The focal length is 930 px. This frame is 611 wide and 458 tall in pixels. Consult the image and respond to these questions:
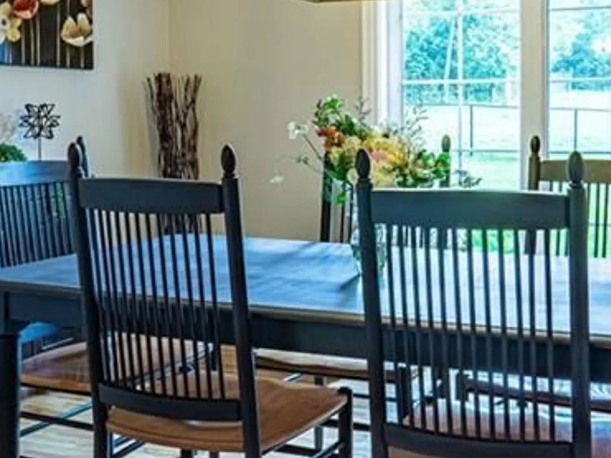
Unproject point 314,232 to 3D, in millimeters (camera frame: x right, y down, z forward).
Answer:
(60, 16, 5024)

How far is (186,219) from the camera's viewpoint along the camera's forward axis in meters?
2.15

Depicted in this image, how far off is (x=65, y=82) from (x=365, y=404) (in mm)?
2124

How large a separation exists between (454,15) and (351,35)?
55 centimetres

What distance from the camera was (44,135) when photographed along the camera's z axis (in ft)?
14.7

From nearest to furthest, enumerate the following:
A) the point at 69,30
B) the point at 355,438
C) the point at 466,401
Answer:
1. the point at 466,401
2. the point at 355,438
3. the point at 69,30

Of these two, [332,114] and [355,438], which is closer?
[332,114]

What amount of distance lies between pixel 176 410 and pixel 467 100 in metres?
2.73

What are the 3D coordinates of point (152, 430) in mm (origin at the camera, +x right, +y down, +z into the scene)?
(-375, 497, 2416)

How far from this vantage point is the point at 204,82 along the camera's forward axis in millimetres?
5232

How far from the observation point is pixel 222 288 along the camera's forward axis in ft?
8.08

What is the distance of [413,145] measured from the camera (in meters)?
2.54

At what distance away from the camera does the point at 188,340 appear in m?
2.37

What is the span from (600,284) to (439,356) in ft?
2.22

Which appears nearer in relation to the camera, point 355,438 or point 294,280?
point 294,280

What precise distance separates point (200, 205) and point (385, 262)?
45cm

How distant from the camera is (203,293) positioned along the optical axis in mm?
2231

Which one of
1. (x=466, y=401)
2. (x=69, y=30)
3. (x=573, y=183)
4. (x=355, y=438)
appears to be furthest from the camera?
(x=69, y=30)

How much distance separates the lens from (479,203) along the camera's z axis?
1.84 metres

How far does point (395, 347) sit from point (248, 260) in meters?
0.92

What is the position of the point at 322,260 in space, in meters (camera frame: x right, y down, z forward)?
(0.06, 0.09, 2.87)

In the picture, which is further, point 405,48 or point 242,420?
point 405,48

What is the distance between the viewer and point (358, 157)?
6.53 ft
